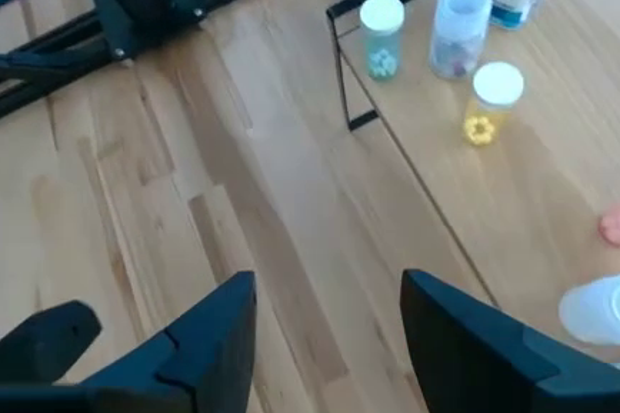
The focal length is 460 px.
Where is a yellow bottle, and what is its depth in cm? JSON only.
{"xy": [497, 79], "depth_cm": 25.7}
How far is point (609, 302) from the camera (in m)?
0.217
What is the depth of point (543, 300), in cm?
27.5
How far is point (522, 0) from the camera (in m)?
0.304
